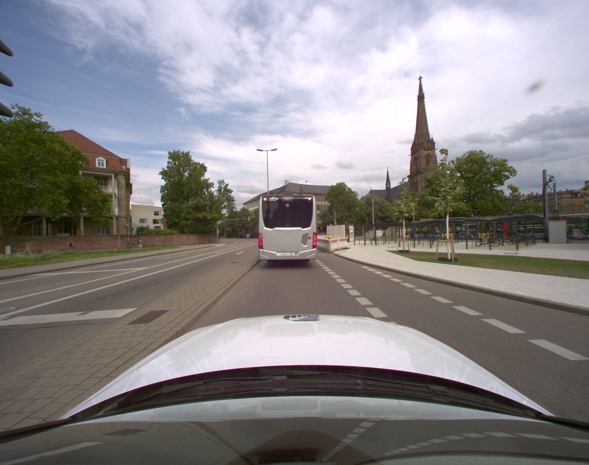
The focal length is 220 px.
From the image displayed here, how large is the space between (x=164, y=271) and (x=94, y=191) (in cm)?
3581

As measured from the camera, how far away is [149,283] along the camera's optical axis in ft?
24.9

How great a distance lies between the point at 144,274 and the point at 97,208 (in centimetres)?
3710

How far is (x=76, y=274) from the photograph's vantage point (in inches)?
446

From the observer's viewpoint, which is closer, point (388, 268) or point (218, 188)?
point (388, 268)

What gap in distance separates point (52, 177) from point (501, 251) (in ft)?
159

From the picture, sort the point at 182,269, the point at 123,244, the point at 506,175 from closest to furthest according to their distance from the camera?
the point at 182,269 → the point at 123,244 → the point at 506,175

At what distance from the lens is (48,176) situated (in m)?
27.8

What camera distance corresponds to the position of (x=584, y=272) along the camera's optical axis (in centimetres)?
803

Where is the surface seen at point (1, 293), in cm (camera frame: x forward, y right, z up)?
(738, -995, -205)

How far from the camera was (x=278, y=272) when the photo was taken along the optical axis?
8.84 metres

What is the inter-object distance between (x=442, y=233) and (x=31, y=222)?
58329mm

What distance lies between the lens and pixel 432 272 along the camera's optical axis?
7.78m

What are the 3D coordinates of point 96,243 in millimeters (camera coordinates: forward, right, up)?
(33548, -30716, -1914)

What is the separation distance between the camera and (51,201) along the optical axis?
92.0ft

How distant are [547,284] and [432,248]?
49.4 feet

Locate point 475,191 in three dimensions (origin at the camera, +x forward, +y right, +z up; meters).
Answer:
(50.94, 41.00, 9.17)

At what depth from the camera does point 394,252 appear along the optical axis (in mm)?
16756

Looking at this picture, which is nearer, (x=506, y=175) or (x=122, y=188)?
(x=122, y=188)

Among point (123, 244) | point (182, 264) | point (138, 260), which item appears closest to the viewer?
point (182, 264)

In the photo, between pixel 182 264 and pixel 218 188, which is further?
pixel 218 188

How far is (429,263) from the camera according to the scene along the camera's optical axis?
403 inches

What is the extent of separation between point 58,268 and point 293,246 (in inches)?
597
